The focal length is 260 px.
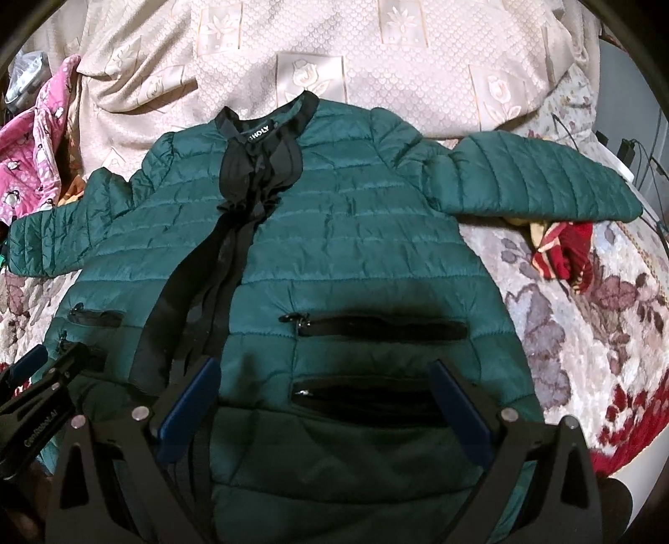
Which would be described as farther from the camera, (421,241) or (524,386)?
(421,241)

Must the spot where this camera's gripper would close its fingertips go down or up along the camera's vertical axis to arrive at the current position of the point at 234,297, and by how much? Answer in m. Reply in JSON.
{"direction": "up", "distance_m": 0.029}

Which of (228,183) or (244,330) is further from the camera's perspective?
(228,183)

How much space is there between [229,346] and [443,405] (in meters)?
0.124

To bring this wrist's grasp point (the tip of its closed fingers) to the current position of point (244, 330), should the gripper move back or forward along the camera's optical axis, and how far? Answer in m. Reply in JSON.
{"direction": "forward", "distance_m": 0.026}

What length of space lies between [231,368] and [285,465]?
64 mm

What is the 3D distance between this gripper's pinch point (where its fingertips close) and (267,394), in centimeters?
3.9

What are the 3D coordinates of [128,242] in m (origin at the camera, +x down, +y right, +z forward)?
(-0.053, -0.235, 0.241)

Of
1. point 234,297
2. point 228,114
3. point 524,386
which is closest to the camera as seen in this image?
point 524,386

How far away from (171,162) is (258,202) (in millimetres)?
221

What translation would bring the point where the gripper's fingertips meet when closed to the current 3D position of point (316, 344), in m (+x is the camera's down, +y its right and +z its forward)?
(-0.002, -0.005, 0.019)

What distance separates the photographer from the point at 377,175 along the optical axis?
0.279m

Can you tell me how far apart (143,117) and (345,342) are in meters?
0.594

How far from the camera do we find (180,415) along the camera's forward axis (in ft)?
0.226

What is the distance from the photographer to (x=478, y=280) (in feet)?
0.546

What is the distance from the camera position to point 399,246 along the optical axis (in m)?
0.198

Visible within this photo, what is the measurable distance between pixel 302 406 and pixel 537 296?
0.782ft

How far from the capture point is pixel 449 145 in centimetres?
33.1

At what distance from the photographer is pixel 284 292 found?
0.563 ft

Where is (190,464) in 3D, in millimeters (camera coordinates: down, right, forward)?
(99, -74, 103)

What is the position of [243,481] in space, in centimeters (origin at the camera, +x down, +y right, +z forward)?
(10.1, -4.1, 10.0)

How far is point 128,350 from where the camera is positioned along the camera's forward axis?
0.144m

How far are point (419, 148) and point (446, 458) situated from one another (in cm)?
34.4

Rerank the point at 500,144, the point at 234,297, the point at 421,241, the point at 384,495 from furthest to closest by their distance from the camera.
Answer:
1. the point at 500,144
2. the point at 421,241
3. the point at 234,297
4. the point at 384,495

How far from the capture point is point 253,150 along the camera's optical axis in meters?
0.324

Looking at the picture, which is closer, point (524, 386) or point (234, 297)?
point (524, 386)

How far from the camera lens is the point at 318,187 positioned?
11.21 inches
